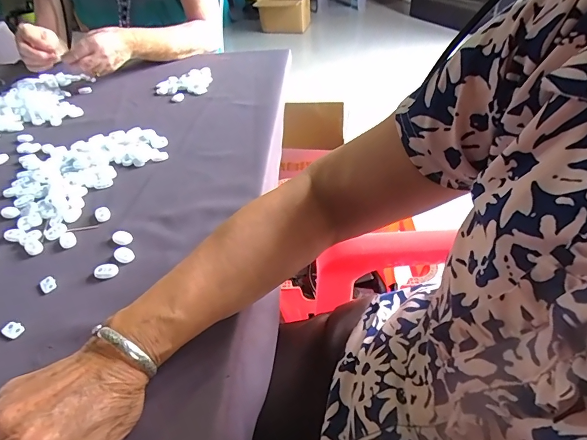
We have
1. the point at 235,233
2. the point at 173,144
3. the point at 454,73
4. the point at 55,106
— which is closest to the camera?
the point at 454,73

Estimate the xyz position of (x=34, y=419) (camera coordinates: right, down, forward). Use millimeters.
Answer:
(-152, 117, 226)

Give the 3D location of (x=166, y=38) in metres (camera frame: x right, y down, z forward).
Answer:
(-0.256, -0.367, 0.775)

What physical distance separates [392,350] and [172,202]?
301 mm

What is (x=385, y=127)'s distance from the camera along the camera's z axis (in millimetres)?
335

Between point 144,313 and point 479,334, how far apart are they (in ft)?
0.754

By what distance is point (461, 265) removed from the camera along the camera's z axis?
24.5 cm

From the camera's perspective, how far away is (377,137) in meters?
0.338

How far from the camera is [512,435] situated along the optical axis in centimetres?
17.2

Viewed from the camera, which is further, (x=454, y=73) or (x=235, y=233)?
(x=235, y=233)

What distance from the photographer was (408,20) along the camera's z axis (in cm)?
250.9

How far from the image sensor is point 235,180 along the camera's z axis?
1.617ft

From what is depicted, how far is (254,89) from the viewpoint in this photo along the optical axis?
70.2 cm

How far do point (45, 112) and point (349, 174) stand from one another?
0.582m

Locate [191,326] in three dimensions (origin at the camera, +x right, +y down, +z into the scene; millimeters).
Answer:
(-80, 83, 300)

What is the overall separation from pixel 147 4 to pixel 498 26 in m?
0.893

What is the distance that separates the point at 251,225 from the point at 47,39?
634 millimetres

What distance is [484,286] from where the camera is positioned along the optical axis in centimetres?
21.9

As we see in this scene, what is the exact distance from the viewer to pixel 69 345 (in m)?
0.331

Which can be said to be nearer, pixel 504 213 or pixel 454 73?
pixel 504 213

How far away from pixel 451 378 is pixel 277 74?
2.173 feet

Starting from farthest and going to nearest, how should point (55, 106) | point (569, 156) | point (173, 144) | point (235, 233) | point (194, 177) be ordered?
point (55, 106), point (173, 144), point (194, 177), point (235, 233), point (569, 156)

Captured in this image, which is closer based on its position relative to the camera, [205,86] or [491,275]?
[491,275]
